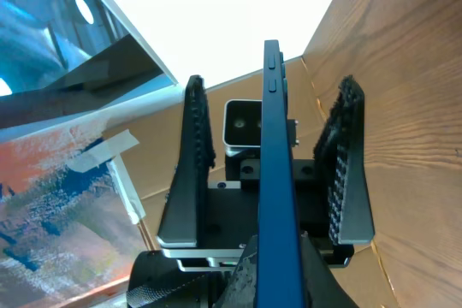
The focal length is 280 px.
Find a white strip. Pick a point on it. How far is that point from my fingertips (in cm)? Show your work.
Where the fingertips would meet: at (270, 254), depth ≈ 9.5 cm
White strip: at (122, 141), depth ≈ 75.5 cm
Ahead = object depth − fingertip depth = 75.5 − 9.5 = 66.0 cm
Right of the fingertips ≈ -40.5 cm
Down from the fingertips ≈ -6.5 cm
Total distance = √(ahead² + right² + down²) = √(66.0² + (-40.5)² + (-6.5)²) = 77.7 cm
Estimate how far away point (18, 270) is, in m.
0.705
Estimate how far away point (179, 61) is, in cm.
58.6
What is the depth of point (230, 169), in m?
0.217
